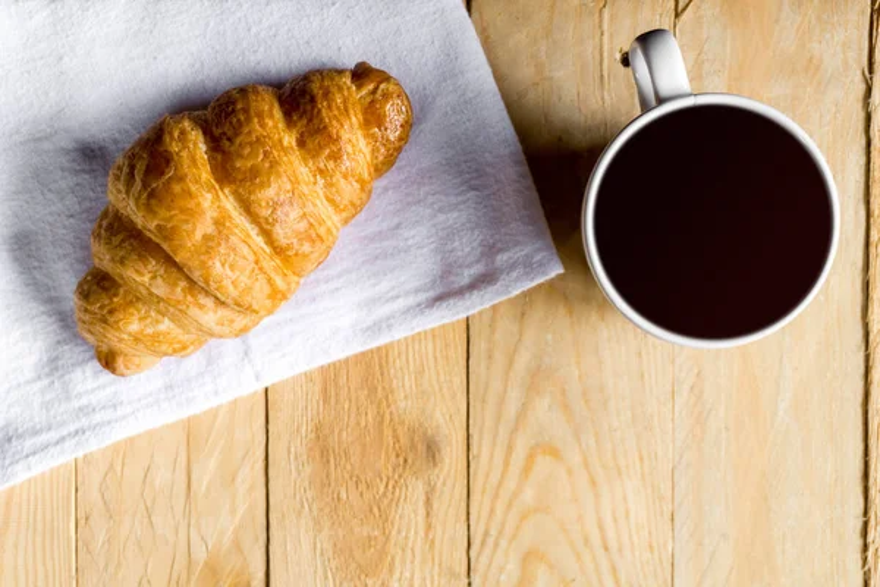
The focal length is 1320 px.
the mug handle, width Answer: about 1.7 cm
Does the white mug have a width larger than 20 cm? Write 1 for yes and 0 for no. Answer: 0
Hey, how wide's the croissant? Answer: about 7.3 cm
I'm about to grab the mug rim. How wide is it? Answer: about 8.3 cm
